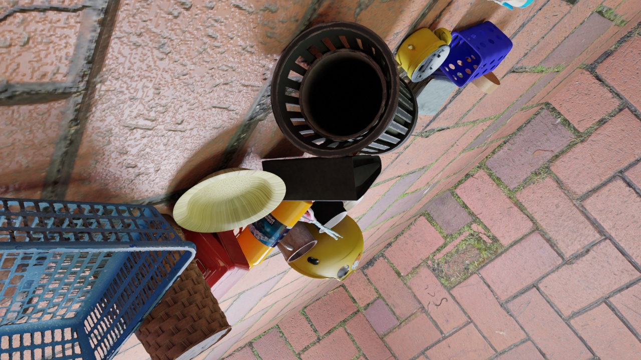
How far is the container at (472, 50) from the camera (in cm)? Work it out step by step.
Edge pixels: (489, 21), (460, 87)
Physical span across the view ~ 14.4 cm
Span in pixels = sqrt((489 - 460)**2 + (87 - 21)**2) = 72 px
Focal length ~ 460 px
Depth = focal length * physical span / span in pixels = 460 * 14.4 / 72 = 92.0 cm
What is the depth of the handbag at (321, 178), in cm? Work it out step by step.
Edge pixels: (262, 169), (381, 164)
Physical span across the view ~ 22.0 cm
Span in pixels = sqrt((381 - 262)**2 + (169 - 164)**2) = 119 px
Depth = focal length * physical span / span in pixels = 460 * 22.0 / 119 = 85.0 cm
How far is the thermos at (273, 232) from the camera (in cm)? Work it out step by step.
Edge pixels: (310, 201), (249, 267)
Physical span across the view ~ 19.2 cm
Span in pixels = sqrt((310 - 249)**2 + (267 - 201)**2) = 90 px
Depth = focal length * physical span / span in pixels = 460 * 19.2 / 90 = 98.1 cm
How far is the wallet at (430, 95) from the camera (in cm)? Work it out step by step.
Edge pixels: (417, 105), (456, 86)
Physical span across the view ~ 9.3 cm
Span in pixels = sqrt((456 - 417)**2 + (105 - 86)**2) = 43 px
Depth = focal length * physical span / span in pixels = 460 * 9.3 / 43 = 99.5 cm
